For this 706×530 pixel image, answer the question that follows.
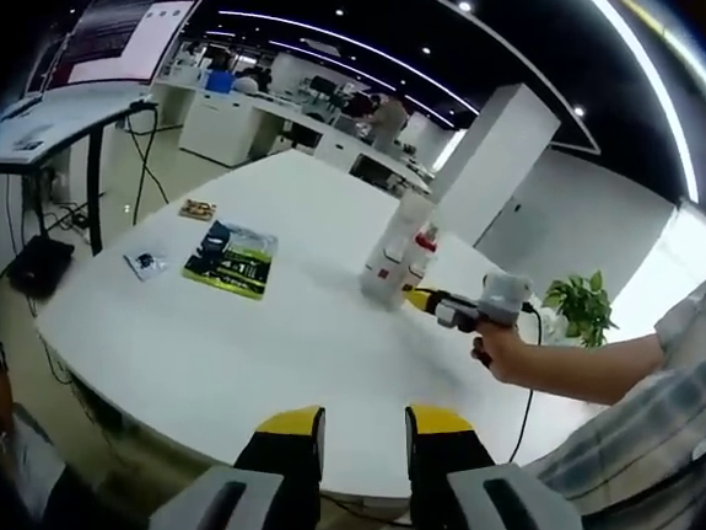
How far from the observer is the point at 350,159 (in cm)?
226.7

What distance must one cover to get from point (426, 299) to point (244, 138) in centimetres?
262.3

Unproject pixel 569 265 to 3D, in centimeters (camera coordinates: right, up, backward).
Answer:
(227.7, 6.6, -204.8)

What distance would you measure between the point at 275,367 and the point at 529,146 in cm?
320.1

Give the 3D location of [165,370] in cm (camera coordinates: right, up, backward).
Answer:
(-17.8, -9.3, -18.1)

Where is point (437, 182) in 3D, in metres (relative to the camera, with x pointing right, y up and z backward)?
(1.027, 1.028, -2.970)

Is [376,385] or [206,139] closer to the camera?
[376,385]

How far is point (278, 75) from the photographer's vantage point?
4.78 metres

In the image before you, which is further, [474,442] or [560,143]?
[560,143]

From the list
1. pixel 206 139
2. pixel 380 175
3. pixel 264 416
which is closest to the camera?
pixel 264 416

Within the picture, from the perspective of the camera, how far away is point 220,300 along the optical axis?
0.930 feet

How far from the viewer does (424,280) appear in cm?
61.0

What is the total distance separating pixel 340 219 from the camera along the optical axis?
2.152ft

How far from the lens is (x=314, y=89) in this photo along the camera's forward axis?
14.999 ft

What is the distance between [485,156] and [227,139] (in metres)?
2.67

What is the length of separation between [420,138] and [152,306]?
6.06 meters

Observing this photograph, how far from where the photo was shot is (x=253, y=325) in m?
0.28

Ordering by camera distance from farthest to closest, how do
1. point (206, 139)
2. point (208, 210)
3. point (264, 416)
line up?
point (206, 139), point (208, 210), point (264, 416)

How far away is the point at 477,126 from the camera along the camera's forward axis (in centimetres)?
253.4

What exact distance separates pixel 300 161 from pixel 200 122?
2.06 meters

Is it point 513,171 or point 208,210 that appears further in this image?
point 513,171

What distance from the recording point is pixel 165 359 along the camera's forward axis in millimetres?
189

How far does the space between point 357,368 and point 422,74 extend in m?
5.17
